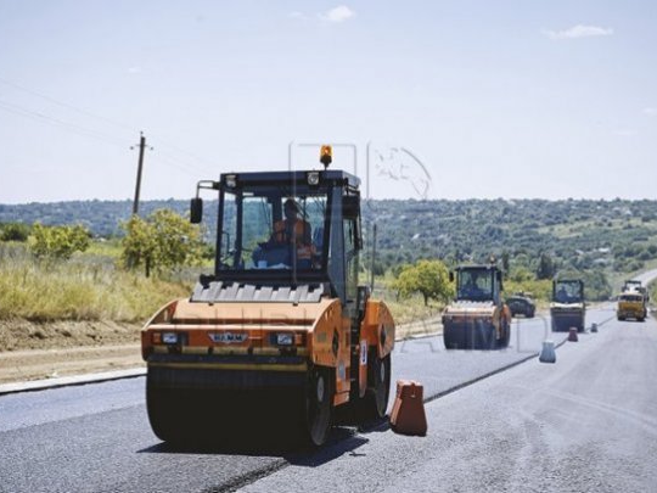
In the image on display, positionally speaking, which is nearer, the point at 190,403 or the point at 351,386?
the point at 190,403

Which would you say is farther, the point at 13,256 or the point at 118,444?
the point at 13,256

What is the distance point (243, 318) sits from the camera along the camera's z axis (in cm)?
888

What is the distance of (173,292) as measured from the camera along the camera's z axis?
112 feet

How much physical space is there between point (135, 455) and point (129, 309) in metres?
19.8

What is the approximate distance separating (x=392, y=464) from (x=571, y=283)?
38.4m

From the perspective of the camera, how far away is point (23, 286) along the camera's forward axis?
23.8 metres

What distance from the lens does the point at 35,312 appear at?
2305cm

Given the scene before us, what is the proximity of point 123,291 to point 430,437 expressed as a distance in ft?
69.8

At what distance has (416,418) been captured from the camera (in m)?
10.6

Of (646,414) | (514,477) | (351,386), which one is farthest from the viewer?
(646,414)

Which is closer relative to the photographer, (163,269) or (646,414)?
(646,414)

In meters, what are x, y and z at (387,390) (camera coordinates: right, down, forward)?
(0.87, 2.12, 12.35)

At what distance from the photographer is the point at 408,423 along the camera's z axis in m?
10.6

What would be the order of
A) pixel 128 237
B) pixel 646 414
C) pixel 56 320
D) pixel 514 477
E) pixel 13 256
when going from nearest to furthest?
pixel 514 477 → pixel 646 414 → pixel 56 320 → pixel 13 256 → pixel 128 237

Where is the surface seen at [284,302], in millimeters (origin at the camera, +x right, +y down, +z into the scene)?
(-486, 614, 9233)

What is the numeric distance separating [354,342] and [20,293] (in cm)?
1507

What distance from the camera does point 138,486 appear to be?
7254mm

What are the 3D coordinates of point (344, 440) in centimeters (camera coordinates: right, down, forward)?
(20, 233, 1009)

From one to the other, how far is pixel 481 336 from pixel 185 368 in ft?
66.8

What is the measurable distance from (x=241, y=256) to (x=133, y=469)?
3086 millimetres

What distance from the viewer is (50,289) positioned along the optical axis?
2464 cm

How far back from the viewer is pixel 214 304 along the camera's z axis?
9274 mm
